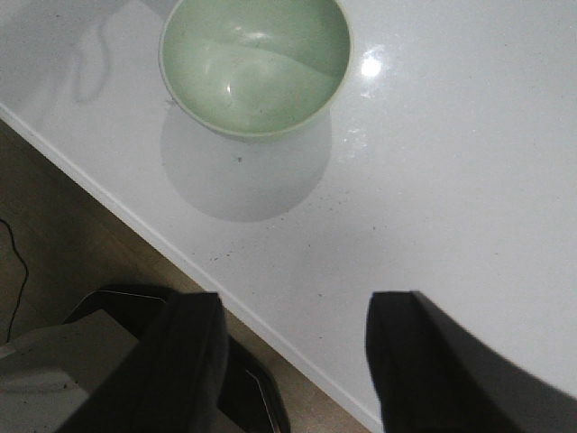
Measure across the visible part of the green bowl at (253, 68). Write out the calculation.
True size ~ 12.7 cm
Opposite edges: (161, 68), (346, 68)
Apparent size = 346 - 161 = 185 px
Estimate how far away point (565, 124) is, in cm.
36.0
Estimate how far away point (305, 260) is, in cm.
33.4
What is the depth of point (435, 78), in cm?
37.3
